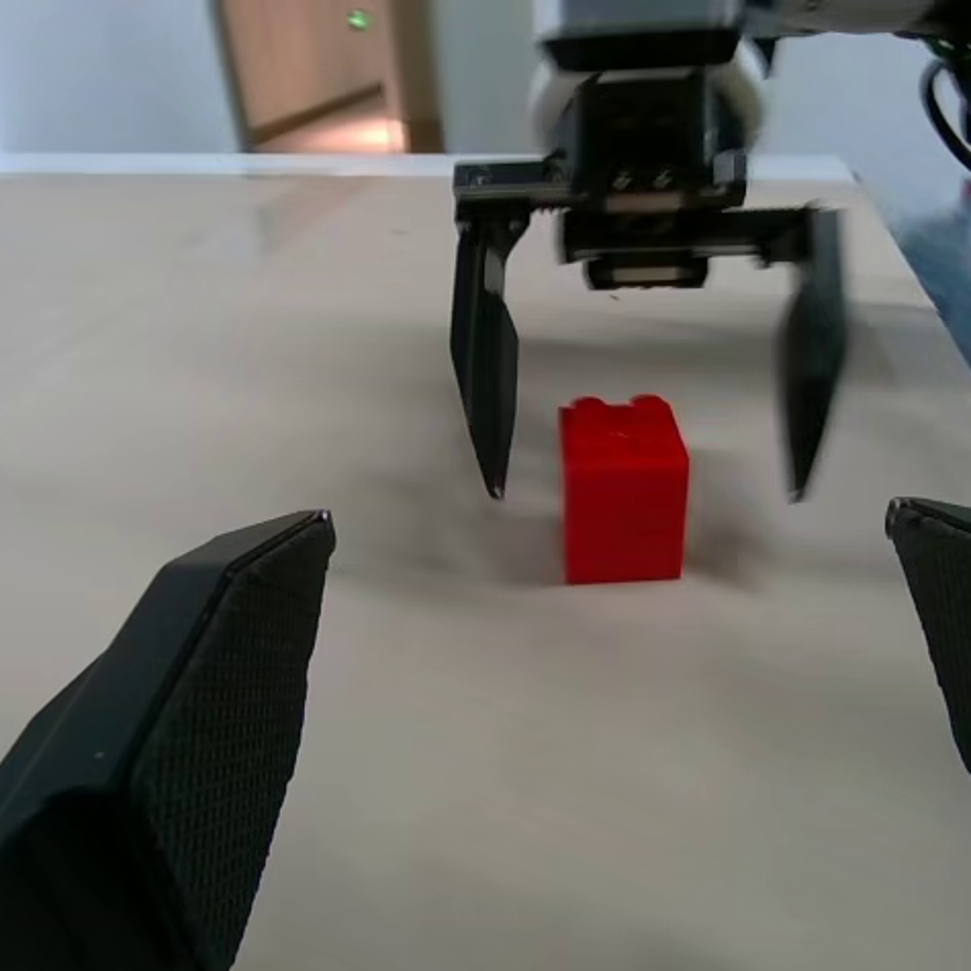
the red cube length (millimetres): 46
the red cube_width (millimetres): 31
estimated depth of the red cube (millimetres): 195
